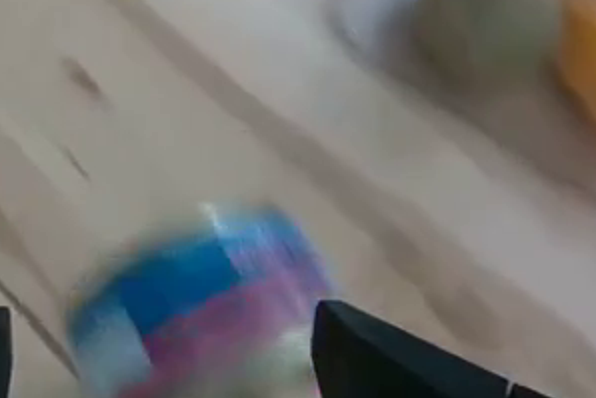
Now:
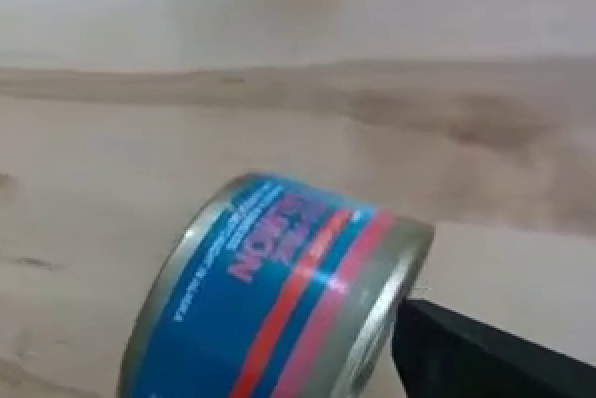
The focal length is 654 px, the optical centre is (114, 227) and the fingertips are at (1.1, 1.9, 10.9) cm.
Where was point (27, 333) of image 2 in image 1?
[32, 208]
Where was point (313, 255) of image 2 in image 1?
[282, 283]
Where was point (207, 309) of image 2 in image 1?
[194, 266]
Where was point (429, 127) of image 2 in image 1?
[418, 284]
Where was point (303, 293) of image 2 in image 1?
[259, 300]
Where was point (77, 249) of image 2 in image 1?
[115, 177]
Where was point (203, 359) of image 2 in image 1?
[165, 292]
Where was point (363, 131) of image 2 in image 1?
[374, 253]
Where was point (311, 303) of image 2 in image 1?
[259, 309]
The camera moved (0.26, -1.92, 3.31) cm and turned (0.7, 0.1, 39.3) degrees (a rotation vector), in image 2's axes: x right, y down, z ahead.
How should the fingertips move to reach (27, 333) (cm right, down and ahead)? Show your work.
In image 1: (32, 208)
Lens distortion: small
Without the rotation = (32, 208) rotated by (-0.7, -0.1, -39.3) degrees = (40, 272)
Parallax in y = 272 − 333 = -61 px
Pixels from centre = 272 − 227 = 45 px
Depth = (focal length × move down − pixels from centre × move ahead) / parallax = (654 × (-1.92) − 45 × 3.31) / (-61) = (-1255.68 − 148.95) / (-61) = -1404.63 / (-61) = 23.0 cm
Right of the camera = (x − centre x) × depth / focal length = (27 − 114) × 23.0 / 654 = -3.1 cm
Down from the camera = (y − centre y) × depth / focal length = (333 − 227) × 23.0 / 654 = 3.7 cm
From the fingertips = (right, down, depth) − fingertips = (-3.1, 3.7, 23.0) − (1.1, 1.9, 10.9) = (-4.2, 1.8, 12.1) cm
If I closed now, would that point be between the fingertips? no
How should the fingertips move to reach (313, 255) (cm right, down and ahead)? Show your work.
In image 1: (282, 283)
Lens distortion: small
Without the rotation = (282, 283) rotated by (-0.7, -0.1, -39.3) degrees = (281, 172)
Parallax in y = 172 − 255 = -83 px
Pixels from centre = 172 − 227 = -55 px
Depth = (focal length × move down − pixels from centre × move ahead) / parallax = (654 × (-1.92) − (-55) × 3.31) / (-83) = (-1255.68 − (-182.05)) / (-83) = -1073.63 / (-83) = 12.9 cm
Right of the camera = (x − centre x) × depth / focal length = (313 − 114) × 12.9 / 654 = 3.9 cm
Down from the camera = (y − centre y) × depth / focal length = (255 − 227) × 12.9 / 654 = 0.6 cm
From the fingertips = (right, down, depth) − fingertips = (3.9, 0.6, 12.9) − (1.1, 1.9, 10.9) = (2.8, -1.3, 2.0) cm
If I closed now, would that point be between the fingertips? no
